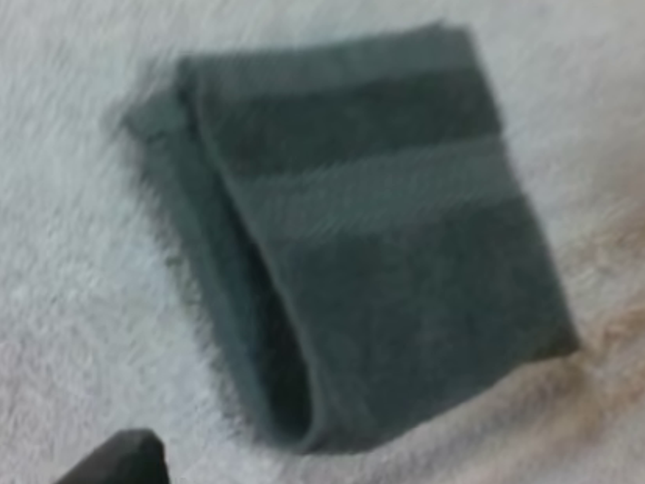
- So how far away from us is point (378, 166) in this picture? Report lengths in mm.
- Around 372 mm.
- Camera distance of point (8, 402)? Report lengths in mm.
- Close to 280 mm.
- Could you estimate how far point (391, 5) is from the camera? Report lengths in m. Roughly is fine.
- That's 0.41 m.
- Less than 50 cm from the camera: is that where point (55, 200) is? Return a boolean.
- true
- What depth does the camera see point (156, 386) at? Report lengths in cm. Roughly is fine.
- It's 30 cm away.
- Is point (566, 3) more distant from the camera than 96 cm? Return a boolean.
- false
